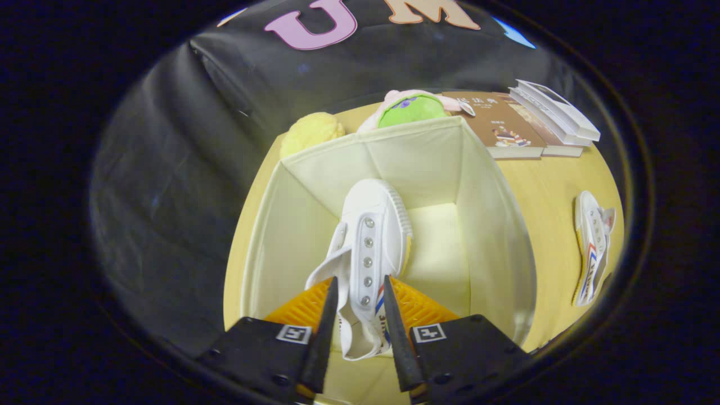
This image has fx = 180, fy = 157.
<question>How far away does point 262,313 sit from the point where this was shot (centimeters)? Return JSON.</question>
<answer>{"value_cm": 11.3}</answer>
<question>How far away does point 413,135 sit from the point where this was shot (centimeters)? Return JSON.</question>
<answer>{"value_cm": 15.2}</answer>
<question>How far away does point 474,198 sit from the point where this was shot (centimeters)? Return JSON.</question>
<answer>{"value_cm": 16.3}</answer>
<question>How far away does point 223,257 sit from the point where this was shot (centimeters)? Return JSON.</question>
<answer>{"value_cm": 54.1}</answer>
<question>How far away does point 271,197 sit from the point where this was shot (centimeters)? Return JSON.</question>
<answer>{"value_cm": 16.5}</answer>
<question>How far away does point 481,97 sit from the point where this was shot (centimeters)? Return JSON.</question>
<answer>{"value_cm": 33.1}</answer>
